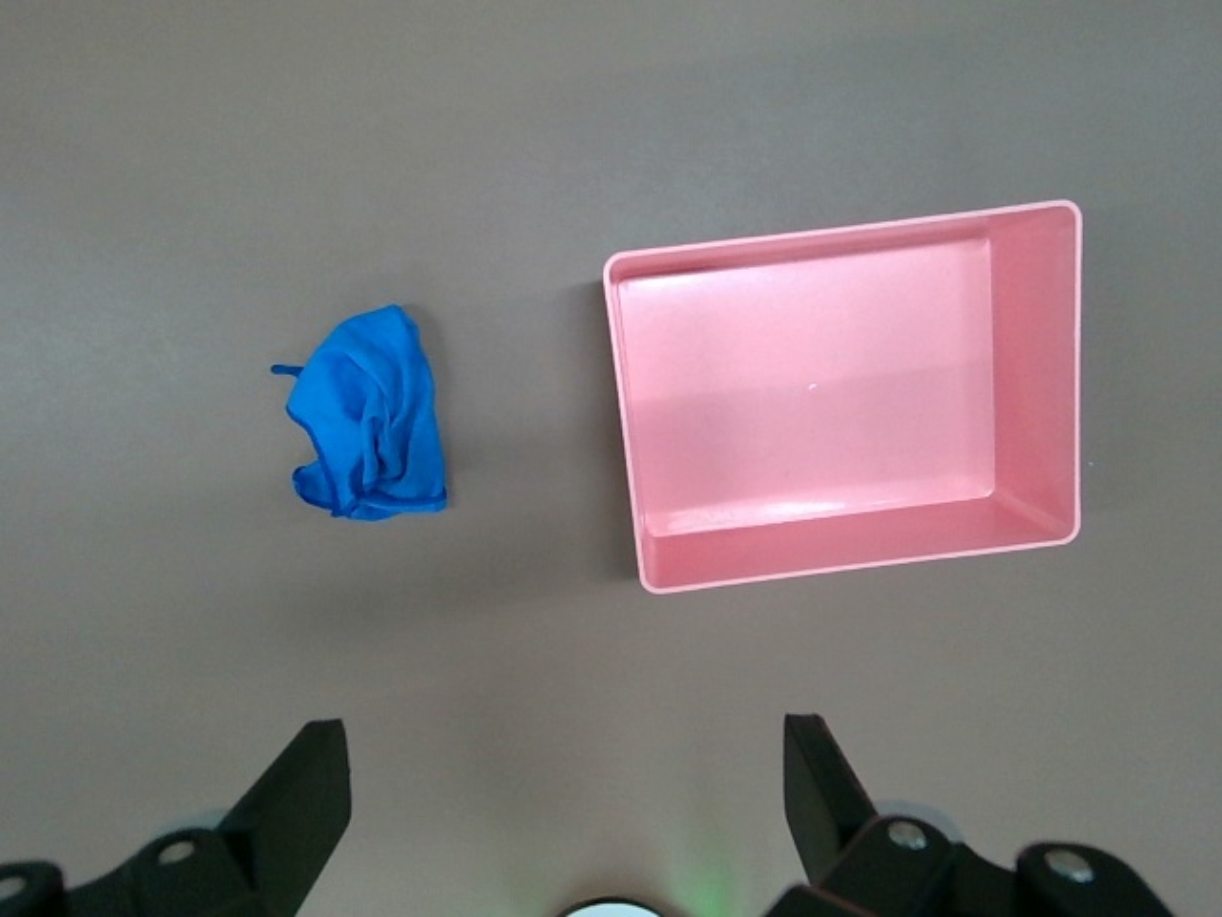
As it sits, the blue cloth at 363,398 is 4.5 cm tall.
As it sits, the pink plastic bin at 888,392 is 8.6 cm tall.
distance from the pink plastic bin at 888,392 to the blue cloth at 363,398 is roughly 42.2 cm
